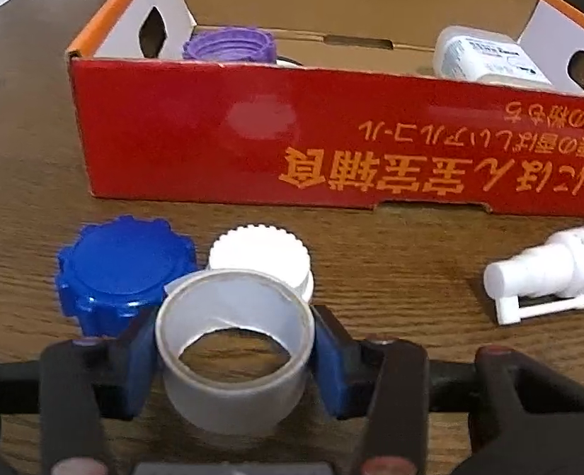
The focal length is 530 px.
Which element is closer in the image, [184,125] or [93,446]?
[93,446]

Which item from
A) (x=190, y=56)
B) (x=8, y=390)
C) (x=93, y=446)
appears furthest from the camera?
(x=190, y=56)

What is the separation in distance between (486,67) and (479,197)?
0.334 ft

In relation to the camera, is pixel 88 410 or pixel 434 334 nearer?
pixel 88 410

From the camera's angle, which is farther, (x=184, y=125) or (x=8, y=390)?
(x=184, y=125)

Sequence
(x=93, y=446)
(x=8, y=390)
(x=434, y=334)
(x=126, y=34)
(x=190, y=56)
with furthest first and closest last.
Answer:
(x=190, y=56) > (x=126, y=34) > (x=434, y=334) > (x=8, y=390) > (x=93, y=446)

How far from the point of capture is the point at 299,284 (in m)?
0.189

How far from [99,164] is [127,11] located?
97 mm

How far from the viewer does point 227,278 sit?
0.158 m

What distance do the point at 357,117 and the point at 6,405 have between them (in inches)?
6.69

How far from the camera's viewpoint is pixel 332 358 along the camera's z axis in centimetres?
12.1

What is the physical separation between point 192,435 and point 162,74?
133mm

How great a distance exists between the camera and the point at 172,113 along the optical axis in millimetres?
208

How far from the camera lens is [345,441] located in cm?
16.1

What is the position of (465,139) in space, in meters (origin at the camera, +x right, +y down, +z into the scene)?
(0.078, -0.042, 0.224)

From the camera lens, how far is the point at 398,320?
7.96 inches

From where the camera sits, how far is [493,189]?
24.6 centimetres

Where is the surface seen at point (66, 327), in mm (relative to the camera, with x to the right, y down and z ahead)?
(-83, 35, 182)

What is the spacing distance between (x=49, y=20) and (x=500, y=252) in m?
0.434

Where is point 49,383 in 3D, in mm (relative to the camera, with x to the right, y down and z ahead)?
(-41, 26, 82)

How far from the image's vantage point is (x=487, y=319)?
8.07 inches

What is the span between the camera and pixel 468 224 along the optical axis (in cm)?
25.0

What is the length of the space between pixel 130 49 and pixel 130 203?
8.2cm
